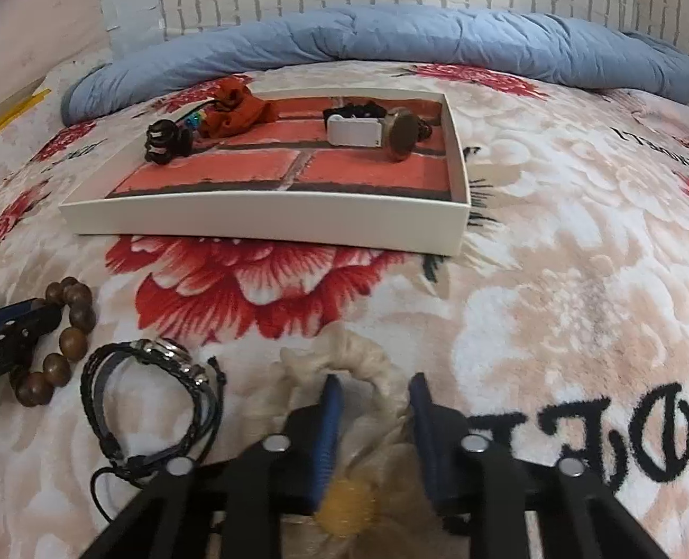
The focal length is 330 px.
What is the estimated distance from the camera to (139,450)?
0.346ft

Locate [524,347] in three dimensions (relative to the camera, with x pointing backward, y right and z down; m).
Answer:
(-0.129, 0.081, 0.031)

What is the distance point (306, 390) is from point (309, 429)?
3.0cm

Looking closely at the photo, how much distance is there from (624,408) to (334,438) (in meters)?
0.126

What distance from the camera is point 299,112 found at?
1.148 feet

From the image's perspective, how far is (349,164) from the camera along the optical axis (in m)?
0.249

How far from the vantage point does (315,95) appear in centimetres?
33.7

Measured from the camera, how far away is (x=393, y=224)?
0.164m

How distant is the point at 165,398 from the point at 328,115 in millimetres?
290

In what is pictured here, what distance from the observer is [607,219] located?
18.2 cm

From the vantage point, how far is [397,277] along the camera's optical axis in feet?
0.548

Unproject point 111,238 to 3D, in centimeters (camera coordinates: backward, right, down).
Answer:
(-21.9, -19.4, -3.6)

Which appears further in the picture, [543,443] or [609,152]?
[609,152]

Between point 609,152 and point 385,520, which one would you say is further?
point 609,152

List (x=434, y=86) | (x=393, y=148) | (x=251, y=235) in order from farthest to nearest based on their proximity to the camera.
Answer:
(x=434, y=86)
(x=393, y=148)
(x=251, y=235)

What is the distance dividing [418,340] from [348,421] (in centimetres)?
4.9

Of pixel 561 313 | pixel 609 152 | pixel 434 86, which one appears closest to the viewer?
pixel 561 313

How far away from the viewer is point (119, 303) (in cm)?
16.8

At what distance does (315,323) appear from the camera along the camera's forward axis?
5.89 inches

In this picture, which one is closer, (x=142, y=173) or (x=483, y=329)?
(x=483, y=329)

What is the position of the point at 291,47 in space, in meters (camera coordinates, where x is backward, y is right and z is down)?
(-0.623, -0.138, -0.551)

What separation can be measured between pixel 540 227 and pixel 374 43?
0.654 meters

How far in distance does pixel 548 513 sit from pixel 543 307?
0.368 ft
